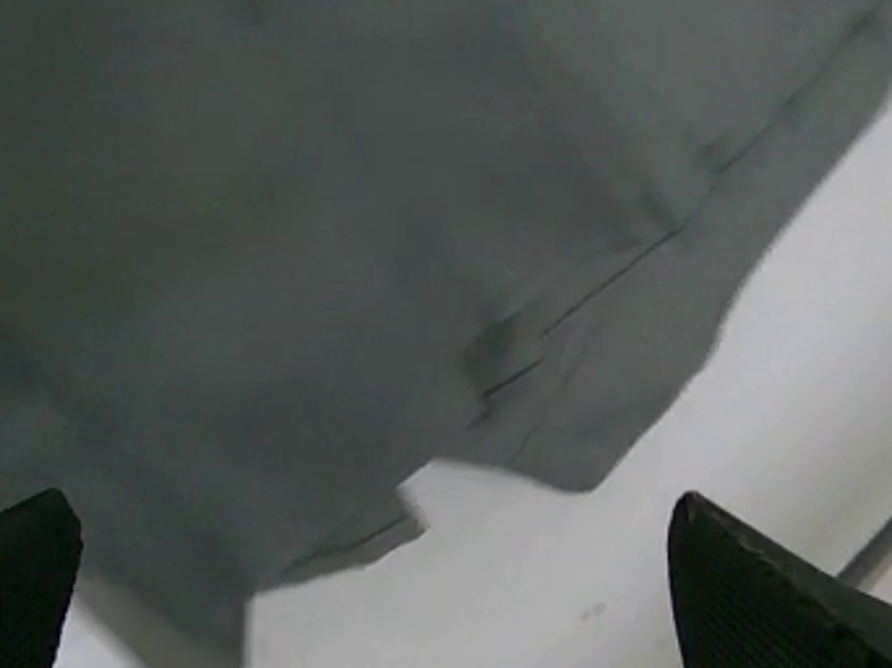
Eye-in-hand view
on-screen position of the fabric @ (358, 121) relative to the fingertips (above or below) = above
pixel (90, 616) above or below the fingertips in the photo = below
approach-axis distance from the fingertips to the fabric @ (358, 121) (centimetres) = 9.8
